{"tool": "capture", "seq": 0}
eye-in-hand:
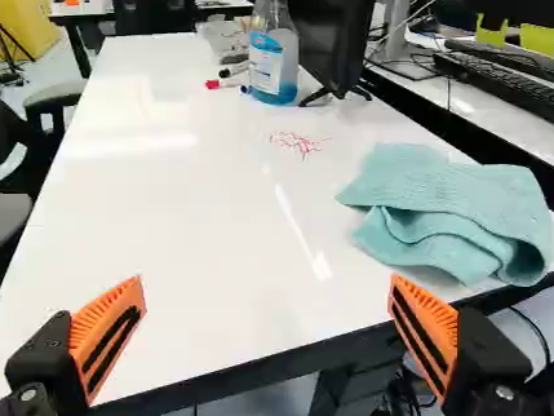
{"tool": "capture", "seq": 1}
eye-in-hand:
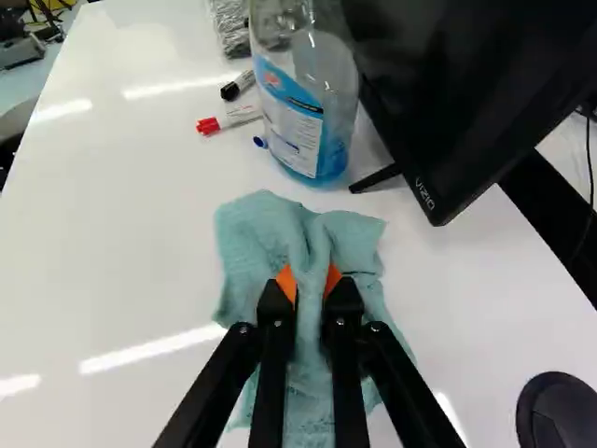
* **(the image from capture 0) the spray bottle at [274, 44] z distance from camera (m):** 0.553
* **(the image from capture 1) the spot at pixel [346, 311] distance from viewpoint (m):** 0.120
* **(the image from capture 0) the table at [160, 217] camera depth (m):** 0.309
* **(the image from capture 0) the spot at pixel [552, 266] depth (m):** 0.312
